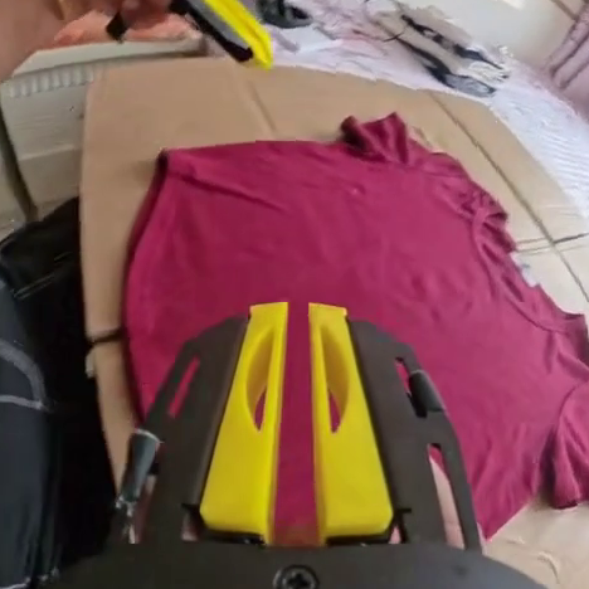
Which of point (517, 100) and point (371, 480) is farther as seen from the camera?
point (517, 100)

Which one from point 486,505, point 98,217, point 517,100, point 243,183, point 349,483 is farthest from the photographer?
point 517,100

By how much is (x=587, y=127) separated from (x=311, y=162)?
1.889 meters

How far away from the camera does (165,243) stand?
35.4 cm

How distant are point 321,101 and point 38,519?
72.5 cm

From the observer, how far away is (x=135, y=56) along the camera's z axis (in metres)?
0.730

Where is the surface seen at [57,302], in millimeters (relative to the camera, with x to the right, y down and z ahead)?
(-277, 7, 357)

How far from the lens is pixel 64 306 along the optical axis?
14.15 inches

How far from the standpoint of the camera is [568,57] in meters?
1.431

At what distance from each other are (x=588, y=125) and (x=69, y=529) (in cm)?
244.0

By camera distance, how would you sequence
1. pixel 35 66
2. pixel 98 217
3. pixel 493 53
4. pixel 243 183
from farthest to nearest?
pixel 493 53
pixel 35 66
pixel 243 183
pixel 98 217

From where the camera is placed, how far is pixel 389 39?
3.139 feet

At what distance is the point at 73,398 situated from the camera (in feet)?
1.038

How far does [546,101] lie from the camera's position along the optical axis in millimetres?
1275

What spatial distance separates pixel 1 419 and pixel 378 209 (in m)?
0.492

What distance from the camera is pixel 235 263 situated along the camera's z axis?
361mm

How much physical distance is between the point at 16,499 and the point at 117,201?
1.062 ft

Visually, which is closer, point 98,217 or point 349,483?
point 349,483

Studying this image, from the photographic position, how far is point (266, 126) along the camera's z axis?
505 millimetres

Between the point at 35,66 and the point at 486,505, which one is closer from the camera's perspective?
the point at 486,505

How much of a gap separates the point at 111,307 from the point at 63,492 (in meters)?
0.191

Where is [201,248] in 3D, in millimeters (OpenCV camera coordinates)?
(-97, -48, 361)

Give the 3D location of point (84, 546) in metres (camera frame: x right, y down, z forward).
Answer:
(-0.207, 0.244, 0.254)
